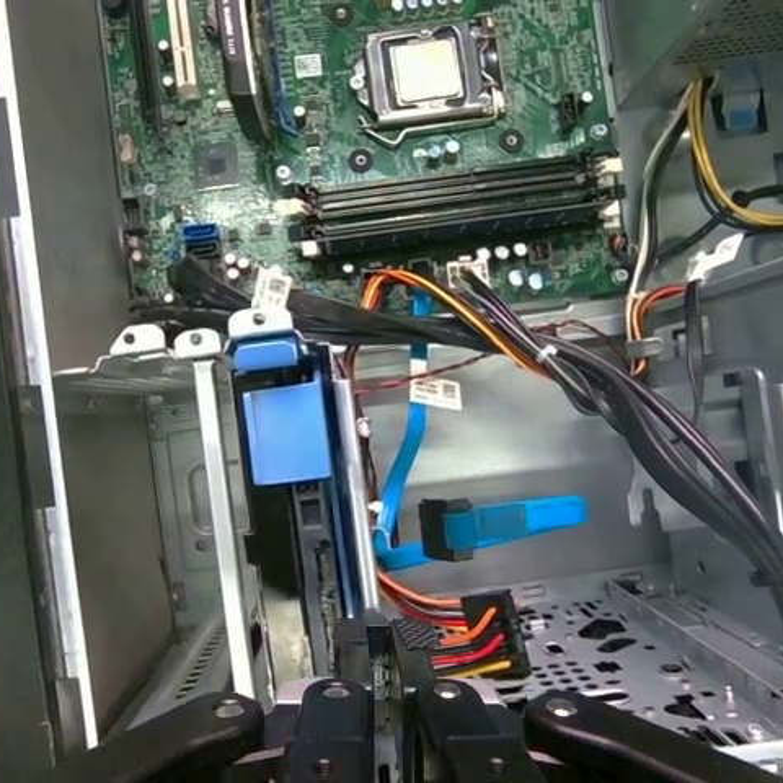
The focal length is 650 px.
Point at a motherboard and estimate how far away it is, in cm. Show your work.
Position in the image: (318, 142)
Opposite edges: (116, 152), (614, 152)
Apparent size = 614 - 116 = 498 px
True size ≈ 24.4 cm
Distance = focal length · true size / apparent size = 650 · 24.4 / 498 = 31.8 cm
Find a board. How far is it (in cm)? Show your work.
Position in the image: (196, 172)
Opposite edges: (116, 152), (581, 152)
Apparent size = 581 - 116 = 465 px
True size ≈ 23.0 cm
Distance = focal length · true size / apparent size = 650 · 23.0 / 465 = 32.2 cm
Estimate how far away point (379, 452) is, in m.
0.328
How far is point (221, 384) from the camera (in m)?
0.184
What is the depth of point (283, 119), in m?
0.305
